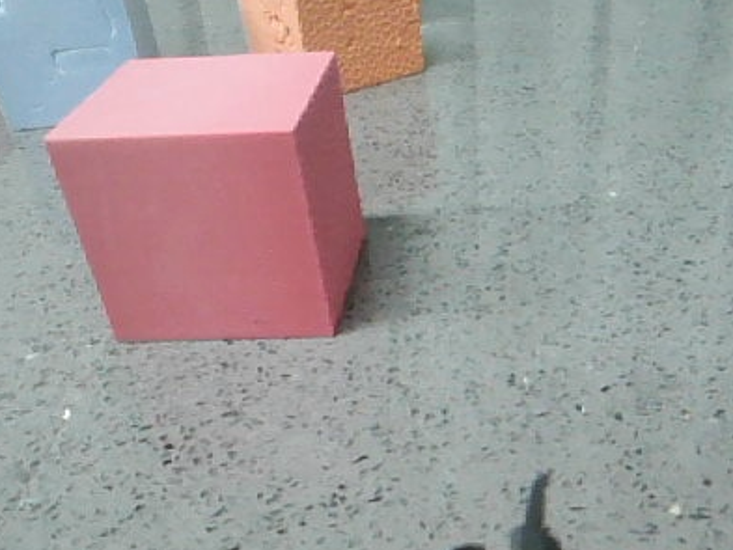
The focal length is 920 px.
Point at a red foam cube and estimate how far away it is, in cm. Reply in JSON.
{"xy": [213, 191], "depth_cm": 23.0}
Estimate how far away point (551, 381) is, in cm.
23.2
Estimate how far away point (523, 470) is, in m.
0.206
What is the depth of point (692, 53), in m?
0.432
